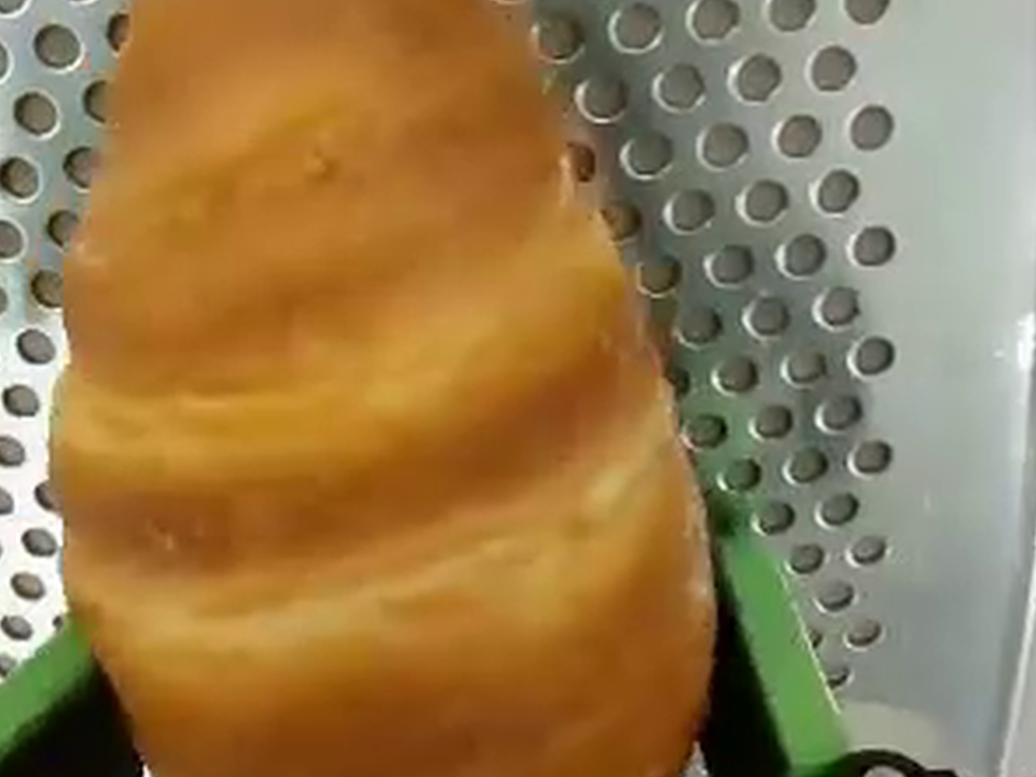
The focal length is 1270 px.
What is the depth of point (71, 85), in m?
0.133
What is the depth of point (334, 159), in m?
0.096
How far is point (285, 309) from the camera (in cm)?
9.7
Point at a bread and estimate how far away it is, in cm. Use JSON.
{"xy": [362, 425], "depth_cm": 9.7}
